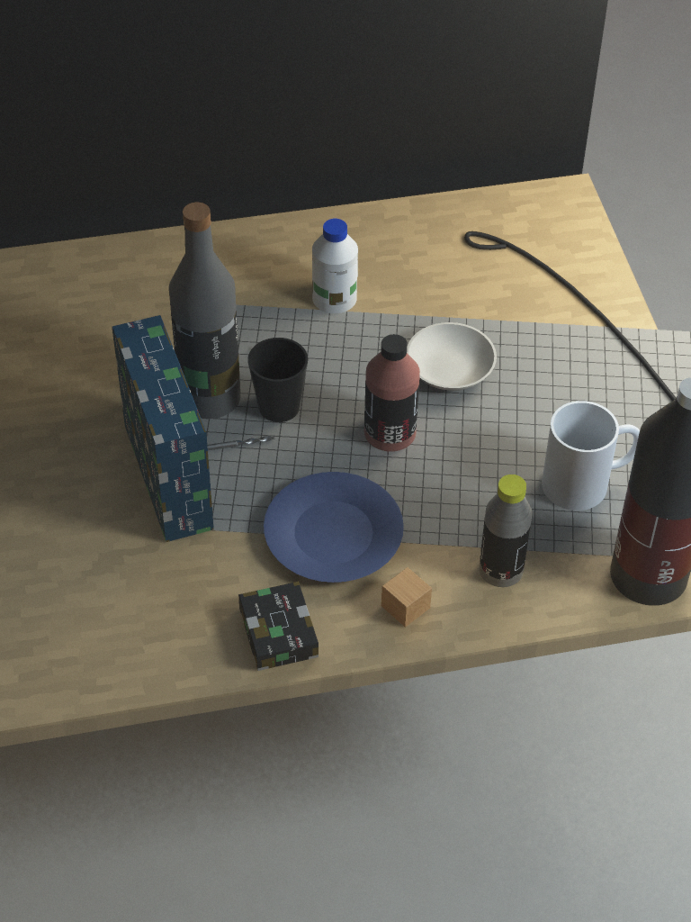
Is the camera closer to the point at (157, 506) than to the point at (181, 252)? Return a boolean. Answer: true
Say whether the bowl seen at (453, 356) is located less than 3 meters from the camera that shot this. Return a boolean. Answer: true
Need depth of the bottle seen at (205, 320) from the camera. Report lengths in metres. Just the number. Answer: 1.97
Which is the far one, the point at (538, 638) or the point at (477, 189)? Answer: point at (477, 189)
